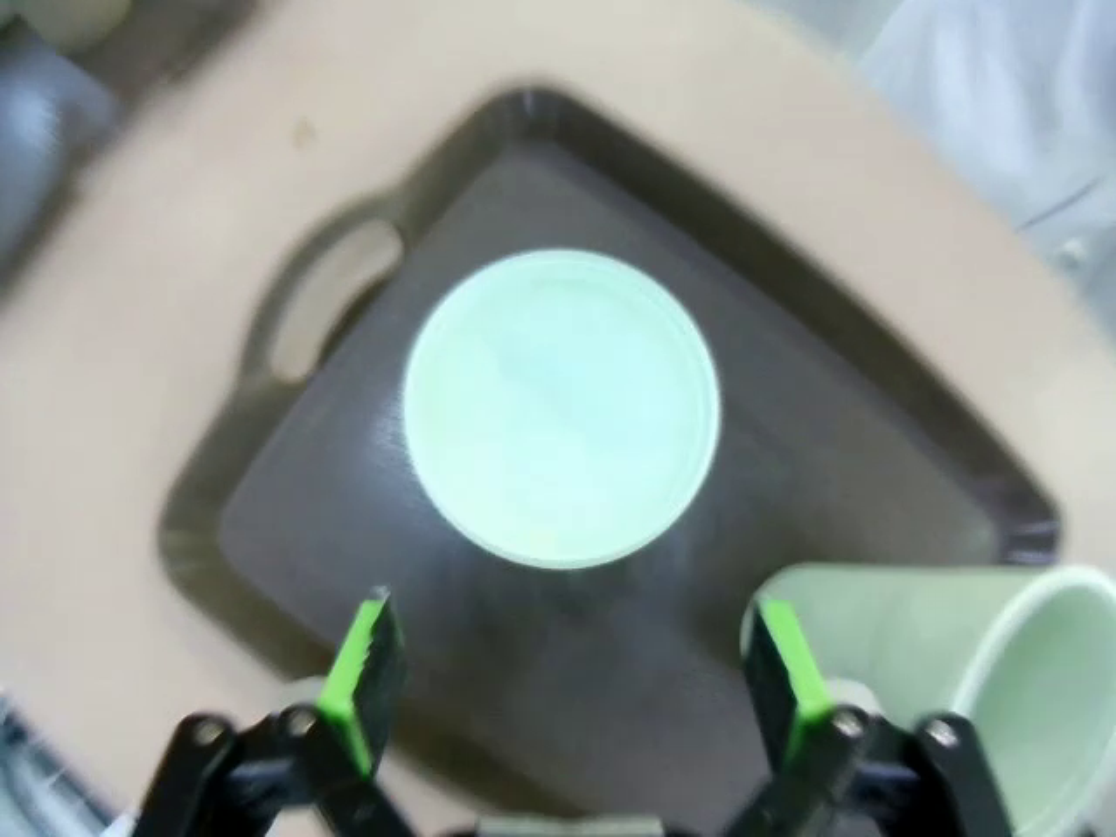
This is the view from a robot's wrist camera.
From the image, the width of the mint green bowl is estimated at 11.3 cm.
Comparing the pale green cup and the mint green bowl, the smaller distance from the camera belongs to the pale green cup.
